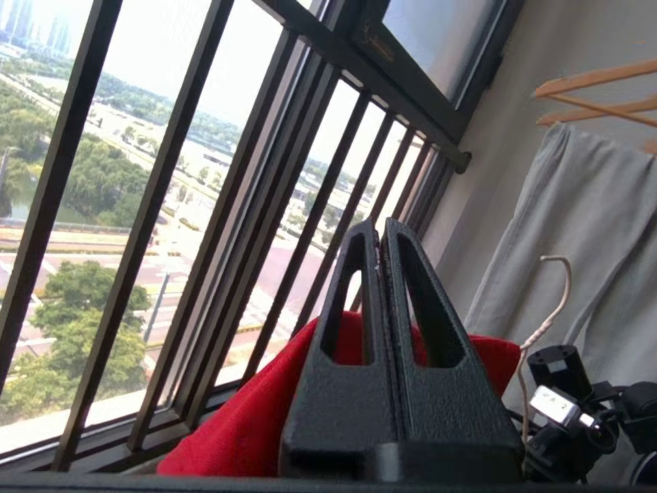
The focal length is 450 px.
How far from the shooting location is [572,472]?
46.3cm

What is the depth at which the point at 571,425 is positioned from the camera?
0.47 metres

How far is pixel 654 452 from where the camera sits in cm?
42.7

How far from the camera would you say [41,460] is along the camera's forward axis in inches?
27.21
